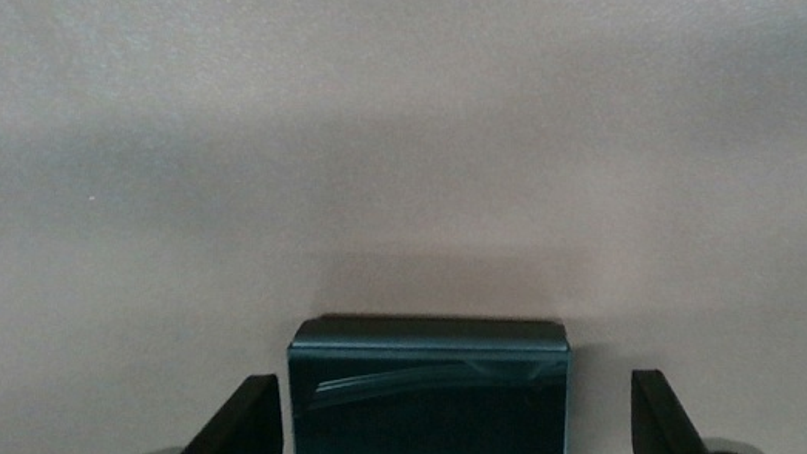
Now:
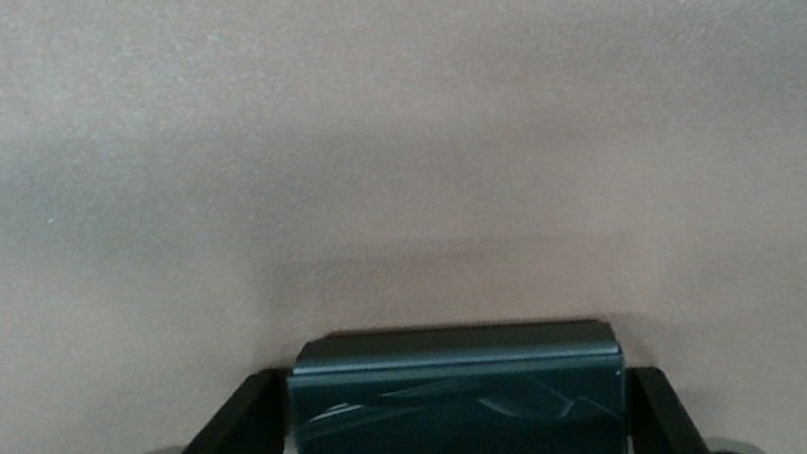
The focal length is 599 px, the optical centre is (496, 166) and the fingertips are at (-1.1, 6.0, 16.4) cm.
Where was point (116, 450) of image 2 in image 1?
[130, 400]
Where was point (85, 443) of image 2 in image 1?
[103, 392]
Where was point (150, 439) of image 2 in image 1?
[162, 393]
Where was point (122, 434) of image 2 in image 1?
[137, 386]
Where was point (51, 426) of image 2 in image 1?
[76, 374]
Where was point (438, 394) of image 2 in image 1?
[415, 379]
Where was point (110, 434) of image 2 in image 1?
[126, 386]
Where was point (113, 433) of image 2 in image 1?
[129, 384]
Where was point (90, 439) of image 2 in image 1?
[108, 388]
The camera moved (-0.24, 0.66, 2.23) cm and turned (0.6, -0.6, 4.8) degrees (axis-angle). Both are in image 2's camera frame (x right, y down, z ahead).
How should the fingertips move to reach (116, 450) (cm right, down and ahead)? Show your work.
In image 1: (130, 400)
Lens distortion: small
With the camera's turn undone = (130, 400) rotated by (-0.6, 0.6, -4.8) degrees = (158, 435)
Parallax in x = 158 - 116 = 42 px
Pixels from centre = 158 - 496 = -338 px
Depth = (focal length * move right - pixels from centre * move ahead) / parallax = (599 * (-0.24) - (-338) * 2.23) / 42 = (-143.76 - (-753.74)) / 42 = 609.98 / 42 = 14.5 cm
Right of the camera: about -9.3 cm
Down from the camera: about 7.0 cm
Offset = (right, down, depth) - fingertips = (-9.3, 7.0, 14.5) - (-1.1, 6.0, 16.4) = (-8.2, 1.0, -1.9) cm
Would closing now pinch that exact spot? no
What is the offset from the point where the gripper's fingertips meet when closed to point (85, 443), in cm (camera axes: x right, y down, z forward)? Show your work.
In image 1: (103, 392)
Lens distortion: small
With the camera's turn undone = (103, 392) rotated by (-0.6, 0.6, -4.8) degrees = (131, 429)
Parallax in x = 131 - 85 = 46 px
Pixels from centre = 131 - 496 = -365 px
Depth = (focal length * move right - pixels from centre * move ahead) / parallax = (599 * (-0.24) - (-365) * 2.23) / 46 = (-143.76 - (-813.95)) / 46 = 670.19 / 46 = 14.6 cm
Right of the camera: about -10.1 cm
Down from the camera: about 6.9 cm
Offset = (right, down, depth) - fingertips = (-10.1, 6.9, 14.6) - (-1.1, 6.0, 16.4) = (-9.0, 0.9, -1.8) cm
Would closing now pinch that exact spot? no
